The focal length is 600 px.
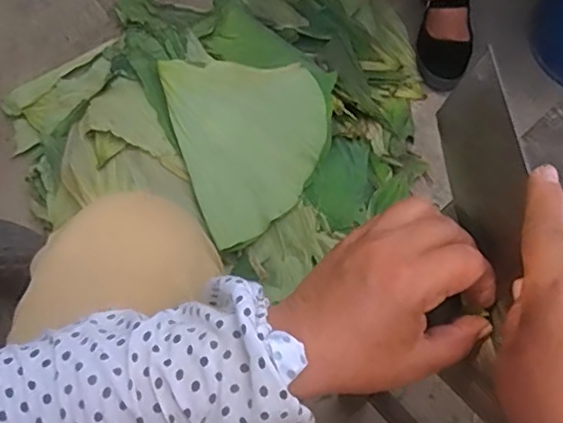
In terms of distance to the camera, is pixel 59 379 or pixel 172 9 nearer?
pixel 59 379

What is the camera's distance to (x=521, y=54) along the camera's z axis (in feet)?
4.022

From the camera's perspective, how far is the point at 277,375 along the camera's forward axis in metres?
0.313

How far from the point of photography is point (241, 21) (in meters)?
1.100

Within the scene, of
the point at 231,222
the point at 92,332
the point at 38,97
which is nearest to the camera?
the point at 92,332

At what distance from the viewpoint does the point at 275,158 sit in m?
0.901

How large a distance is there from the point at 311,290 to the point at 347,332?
38 millimetres

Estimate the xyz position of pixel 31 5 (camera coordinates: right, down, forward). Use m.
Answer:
(-0.463, -0.380, 1.111)

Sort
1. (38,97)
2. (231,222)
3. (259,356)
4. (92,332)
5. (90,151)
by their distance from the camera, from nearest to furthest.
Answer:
1. (259,356)
2. (92,332)
3. (231,222)
4. (90,151)
5. (38,97)

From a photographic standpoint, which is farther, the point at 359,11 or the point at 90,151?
the point at 359,11

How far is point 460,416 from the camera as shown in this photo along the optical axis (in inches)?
32.41

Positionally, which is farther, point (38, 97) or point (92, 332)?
point (38, 97)

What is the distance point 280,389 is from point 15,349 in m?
0.154

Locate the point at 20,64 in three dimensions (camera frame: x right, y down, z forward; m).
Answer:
(-0.478, -0.270, 1.101)

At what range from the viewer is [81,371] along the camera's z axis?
1.072 feet

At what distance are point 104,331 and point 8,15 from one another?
0.943 metres

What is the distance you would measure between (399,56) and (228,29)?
31.0cm

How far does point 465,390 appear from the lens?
0.411m

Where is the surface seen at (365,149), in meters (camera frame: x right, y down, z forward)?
(0.137, -0.101, 0.982)

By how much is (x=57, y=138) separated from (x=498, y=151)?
2.703ft

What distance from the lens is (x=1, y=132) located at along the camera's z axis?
1084mm

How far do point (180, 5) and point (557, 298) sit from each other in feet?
3.399

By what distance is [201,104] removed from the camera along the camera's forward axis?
0.891 m
